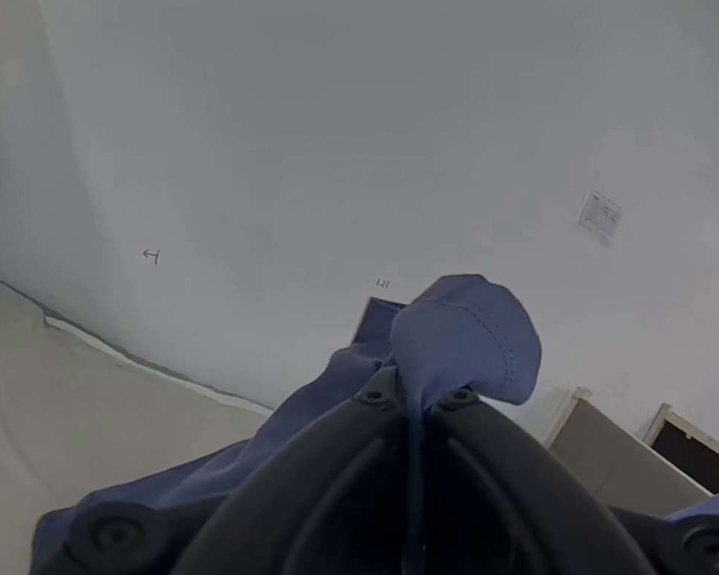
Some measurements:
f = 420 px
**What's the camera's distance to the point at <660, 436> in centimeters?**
183 centimetres

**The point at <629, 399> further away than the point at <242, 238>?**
yes

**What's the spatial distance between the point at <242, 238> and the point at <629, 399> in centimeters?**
184 centimetres

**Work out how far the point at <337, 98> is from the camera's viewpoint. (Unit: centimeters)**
105 centimetres

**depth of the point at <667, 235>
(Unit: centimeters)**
146 centimetres

